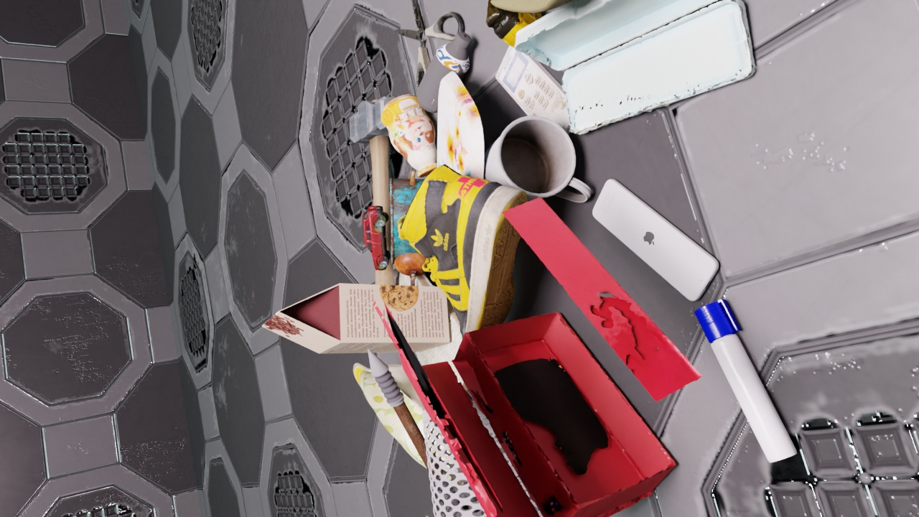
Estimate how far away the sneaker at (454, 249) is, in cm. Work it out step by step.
Edge pixels: (463, 175), (463, 333)
Physical size parallel to the image plane ≈ 17.1 cm
Size in pixels = 333 − 175 = 158 px
Focal length ≈ 660 px
Depth = focal length × physical size / size in pixels = 660 × 17.1 / 158 = 71.4 cm
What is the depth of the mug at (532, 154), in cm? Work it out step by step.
Edge pixels: (488, 152), (591, 195)
Physical size parallel to the image plane ≈ 11.8 cm
Size in pixels = √((591 − 488)² + (195 − 152)²) = 112 px
Depth = focal length × physical size / size in pixels = 660 × 11.8 / 112 = 69.5 cm
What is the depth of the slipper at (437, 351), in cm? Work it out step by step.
Edge pixels: (422, 275), (442, 362)
Physical size parallel to the image plane ≈ 12.2 cm
Size in pixels = √((442 − 422)² + (362 − 275)²) = 89 px
Depth = focal length × physical size / size in pixels = 660 × 12.2 / 89 = 90.5 cm
